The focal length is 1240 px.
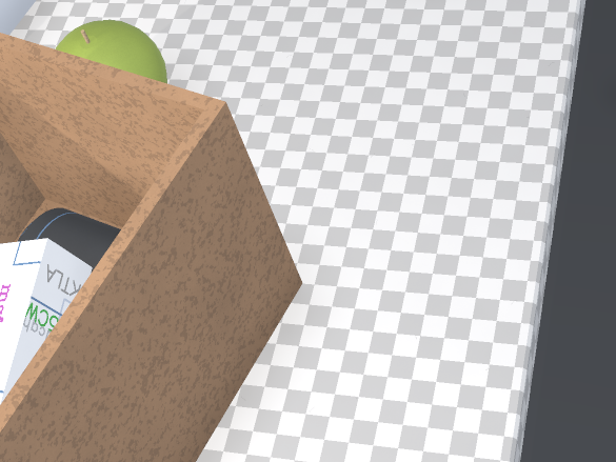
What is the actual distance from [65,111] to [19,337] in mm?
129

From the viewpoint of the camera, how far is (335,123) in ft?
2.63

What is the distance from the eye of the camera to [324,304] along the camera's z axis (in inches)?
28.66

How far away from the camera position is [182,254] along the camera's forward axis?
24.03 inches

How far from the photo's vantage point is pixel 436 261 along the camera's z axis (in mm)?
728

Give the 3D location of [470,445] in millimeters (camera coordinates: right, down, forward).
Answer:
(87, 115, 659)

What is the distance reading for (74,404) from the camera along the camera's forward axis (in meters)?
0.57

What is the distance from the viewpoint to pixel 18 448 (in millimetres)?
541

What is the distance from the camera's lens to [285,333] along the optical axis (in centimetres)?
72.3

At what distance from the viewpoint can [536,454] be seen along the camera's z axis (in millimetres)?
1463

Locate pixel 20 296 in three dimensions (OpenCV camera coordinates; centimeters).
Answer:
(-15.0, 3.4, 65.3)

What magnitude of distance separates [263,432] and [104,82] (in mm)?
211

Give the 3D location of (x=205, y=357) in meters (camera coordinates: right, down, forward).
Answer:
(-0.054, 0.067, 0.663)

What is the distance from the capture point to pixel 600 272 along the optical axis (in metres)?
1.58

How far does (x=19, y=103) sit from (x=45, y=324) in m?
0.14
